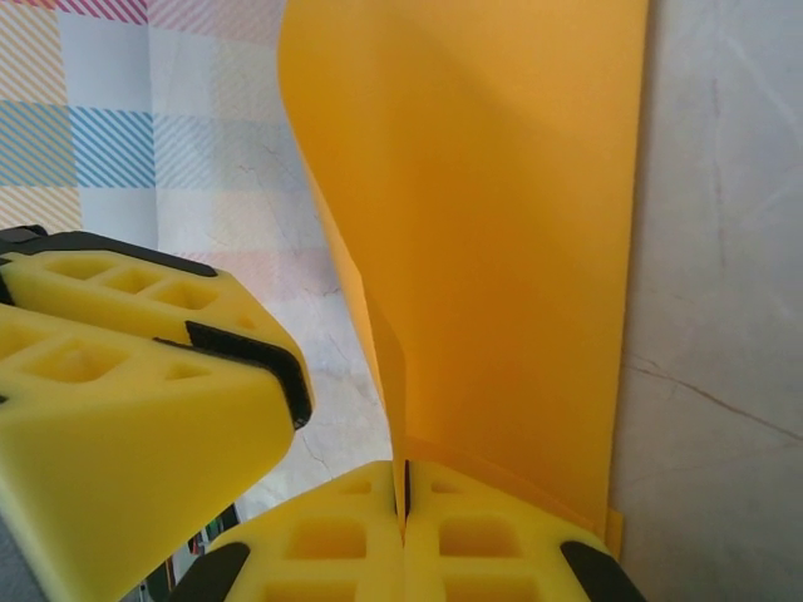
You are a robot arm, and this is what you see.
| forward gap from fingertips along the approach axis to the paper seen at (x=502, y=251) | 1.4 cm |
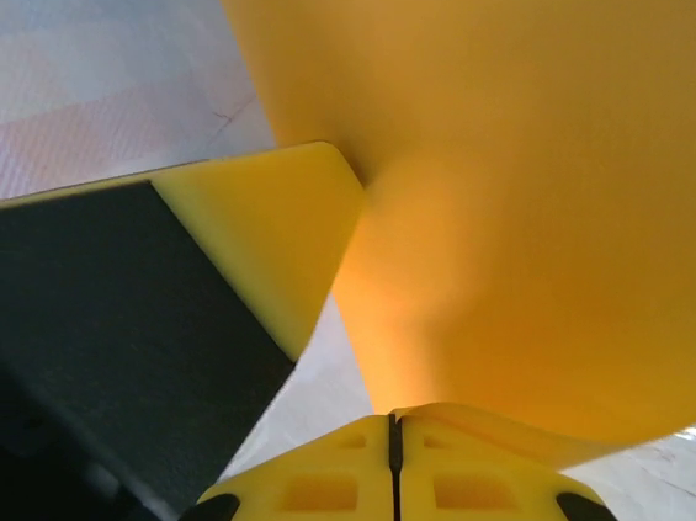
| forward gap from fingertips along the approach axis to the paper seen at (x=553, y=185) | 0.5 cm |
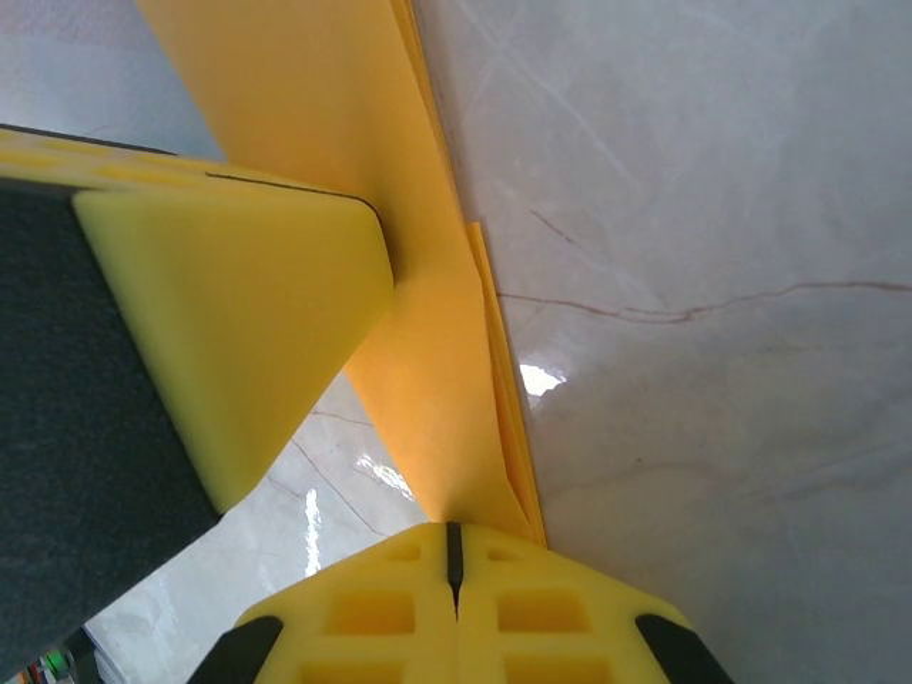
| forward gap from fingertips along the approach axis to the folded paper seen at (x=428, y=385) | 0.6 cm |
